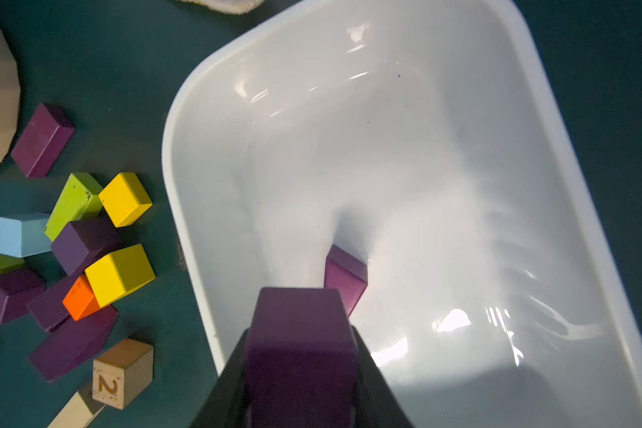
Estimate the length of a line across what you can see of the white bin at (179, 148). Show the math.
Physical span ≈ 16.2 cm
Edges: (201, 317), (585, 181)
Apparent span = √((585 − 201)² + (317 − 181)²) = 407 px
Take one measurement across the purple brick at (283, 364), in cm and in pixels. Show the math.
Physical span ≈ 3.1 cm
Edges: (243, 364), (358, 364)
Apparent span = 358 − 243 = 115 px
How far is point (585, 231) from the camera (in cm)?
9.2
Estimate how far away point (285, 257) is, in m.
0.181
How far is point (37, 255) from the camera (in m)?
0.254
